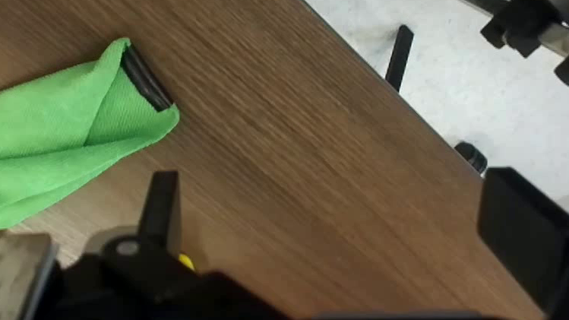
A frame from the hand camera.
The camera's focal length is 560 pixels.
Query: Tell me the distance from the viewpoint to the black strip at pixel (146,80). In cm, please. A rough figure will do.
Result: about 36 centimeters
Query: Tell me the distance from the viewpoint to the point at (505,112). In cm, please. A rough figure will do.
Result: about 125 centimeters
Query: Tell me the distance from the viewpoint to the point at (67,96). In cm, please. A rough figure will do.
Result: about 35 centimeters
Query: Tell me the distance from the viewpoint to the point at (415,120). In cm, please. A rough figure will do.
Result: about 41 centimeters
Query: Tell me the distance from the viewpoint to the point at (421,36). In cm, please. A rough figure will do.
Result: about 114 centimeters
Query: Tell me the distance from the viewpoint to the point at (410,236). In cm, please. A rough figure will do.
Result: about 45 centimeters
